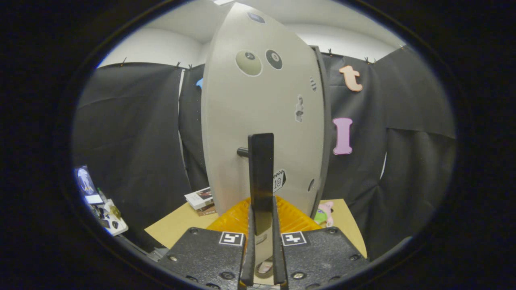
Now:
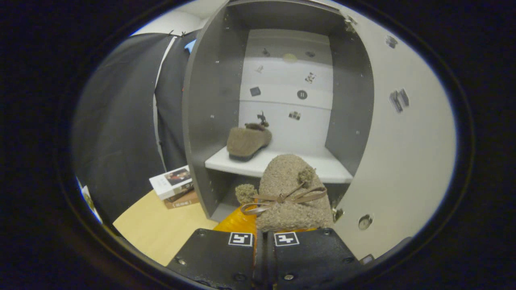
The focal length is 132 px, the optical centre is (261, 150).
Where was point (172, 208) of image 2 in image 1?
[202, 215]
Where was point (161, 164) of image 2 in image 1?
[187, 185]
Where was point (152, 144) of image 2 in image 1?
[180, 169]
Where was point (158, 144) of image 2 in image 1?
[185, 169]
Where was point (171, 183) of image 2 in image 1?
[203, 198]
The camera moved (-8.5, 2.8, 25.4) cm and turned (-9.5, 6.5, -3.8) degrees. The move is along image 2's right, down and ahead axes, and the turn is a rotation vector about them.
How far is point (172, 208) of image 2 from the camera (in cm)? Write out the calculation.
In image 1: (202, 215)
Lens distortion: too large to triangulate
Depth by eye ≈ 42.4 cm
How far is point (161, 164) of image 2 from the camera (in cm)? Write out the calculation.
In image 1: (187, 185)
Lens distortion: too large to triangulate
Depth by eye ≈ 77.1 cm
